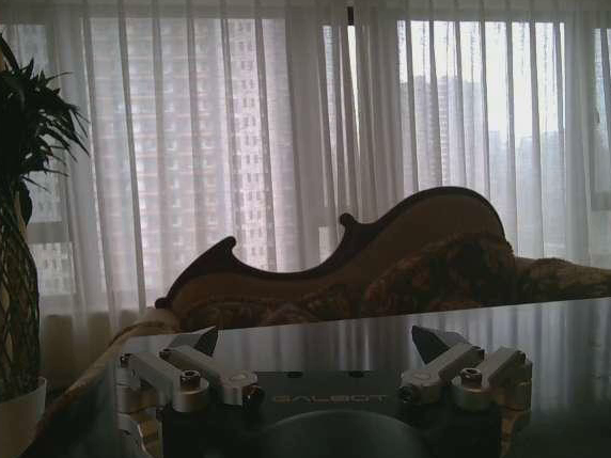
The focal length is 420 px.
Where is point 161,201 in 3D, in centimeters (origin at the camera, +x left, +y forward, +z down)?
(83.1, 241.3, -16.1)

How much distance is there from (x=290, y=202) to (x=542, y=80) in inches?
73.47

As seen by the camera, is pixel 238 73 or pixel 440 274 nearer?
pixel 440 274

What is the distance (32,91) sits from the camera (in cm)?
159.8

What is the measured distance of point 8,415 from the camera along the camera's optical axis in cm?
153.4

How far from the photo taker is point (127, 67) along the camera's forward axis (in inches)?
93.15

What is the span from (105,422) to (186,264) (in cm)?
212.3

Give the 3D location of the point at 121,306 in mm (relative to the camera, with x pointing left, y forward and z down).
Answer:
(1068, 2393, 451)

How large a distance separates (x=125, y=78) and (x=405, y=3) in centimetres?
176.0

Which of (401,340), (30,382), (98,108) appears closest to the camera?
(401,340)

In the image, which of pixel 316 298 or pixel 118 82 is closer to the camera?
pixel 316 298

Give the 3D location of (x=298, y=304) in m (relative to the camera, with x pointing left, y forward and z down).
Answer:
(0.030, 1.730, 0.312)

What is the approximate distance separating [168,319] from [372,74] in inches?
75.42

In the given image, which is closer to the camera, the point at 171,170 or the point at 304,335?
the point at 304,335

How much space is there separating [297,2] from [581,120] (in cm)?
203.5

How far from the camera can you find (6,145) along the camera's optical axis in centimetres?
158.3

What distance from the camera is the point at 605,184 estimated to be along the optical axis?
2921mm

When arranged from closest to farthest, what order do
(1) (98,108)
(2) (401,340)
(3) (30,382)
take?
(2) (401,340) → (3) (30,382) → (1) (98,108)

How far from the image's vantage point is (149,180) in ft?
7.868

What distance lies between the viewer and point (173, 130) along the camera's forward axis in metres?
2.414

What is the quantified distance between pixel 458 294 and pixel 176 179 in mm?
1633

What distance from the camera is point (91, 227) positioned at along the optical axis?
93.47 inches

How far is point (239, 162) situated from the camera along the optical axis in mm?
2484
